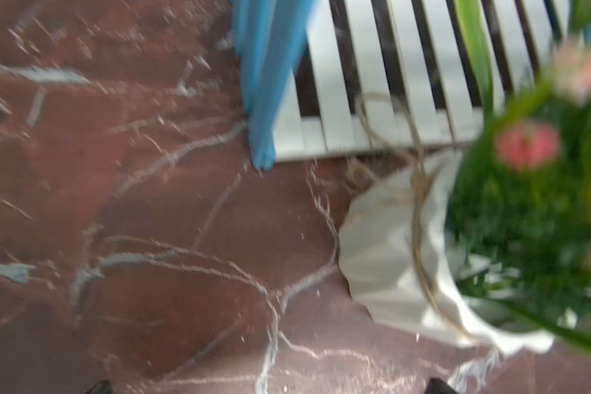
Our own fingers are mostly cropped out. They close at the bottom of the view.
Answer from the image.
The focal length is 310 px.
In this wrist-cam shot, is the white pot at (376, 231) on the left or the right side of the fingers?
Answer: right
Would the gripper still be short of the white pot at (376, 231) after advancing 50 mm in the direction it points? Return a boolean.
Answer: true
